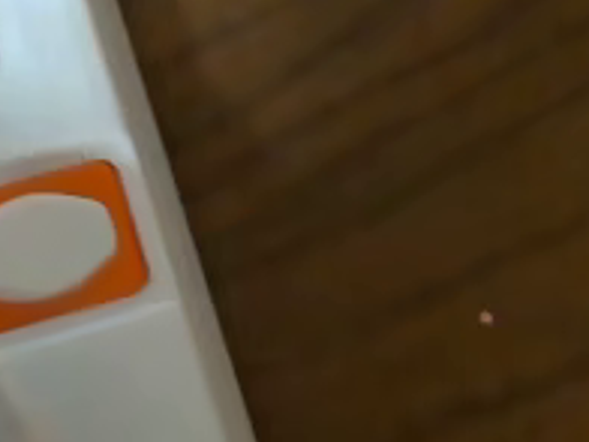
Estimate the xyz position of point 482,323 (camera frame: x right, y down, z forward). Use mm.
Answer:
(22, 12, 119)

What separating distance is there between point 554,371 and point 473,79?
1.42 inches

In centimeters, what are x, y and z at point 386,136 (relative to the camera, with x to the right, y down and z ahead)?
(1.1, -1.0, 12.4)

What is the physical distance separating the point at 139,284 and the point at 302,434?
1.18 inches

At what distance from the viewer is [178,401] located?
0.338 feet

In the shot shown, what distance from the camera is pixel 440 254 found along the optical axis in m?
0.121

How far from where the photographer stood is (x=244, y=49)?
128 mm

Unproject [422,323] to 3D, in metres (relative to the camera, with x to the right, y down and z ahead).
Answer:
(0.015, 0.012, 0.120)

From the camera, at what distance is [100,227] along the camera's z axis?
4.17 inches

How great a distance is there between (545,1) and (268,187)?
1.55 inches

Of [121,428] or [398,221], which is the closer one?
[121,428]

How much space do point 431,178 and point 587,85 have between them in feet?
0.068

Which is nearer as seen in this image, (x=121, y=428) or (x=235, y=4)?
(x=121, y=428)

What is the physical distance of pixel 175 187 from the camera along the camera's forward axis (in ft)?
0.414

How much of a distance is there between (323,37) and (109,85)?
3.0cm

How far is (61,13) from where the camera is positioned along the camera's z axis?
0.363 feet

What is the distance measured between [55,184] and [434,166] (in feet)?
0.151

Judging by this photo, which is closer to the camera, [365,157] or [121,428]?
[121,428]

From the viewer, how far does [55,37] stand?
0.110 meters

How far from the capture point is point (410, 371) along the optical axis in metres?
0.119

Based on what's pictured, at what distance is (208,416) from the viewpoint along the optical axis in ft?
0.339
